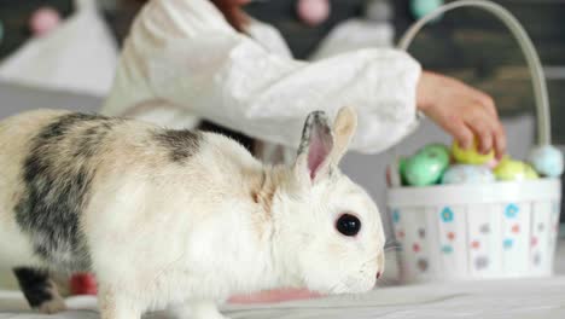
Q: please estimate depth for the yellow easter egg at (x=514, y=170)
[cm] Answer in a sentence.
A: The depth of the yellow easter egg at (x=514, y=170) is 126.1 centimeters.
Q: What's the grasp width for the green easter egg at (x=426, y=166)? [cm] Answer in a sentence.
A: The true width of the green easter egg at (x=426, y=166) is 3.7 centimeters.
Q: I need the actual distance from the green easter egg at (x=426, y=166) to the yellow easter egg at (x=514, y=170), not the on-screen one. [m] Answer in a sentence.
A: The straight-line distance between the green easter egg at (x=426, y=166) and the yellow easter egg at (x=514, y=170) is 0.092 meters.
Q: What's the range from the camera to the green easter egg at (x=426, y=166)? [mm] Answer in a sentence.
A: In this image, the depth of the green easter egg at (x=426, y=166) is roughly 1263 millimeters.
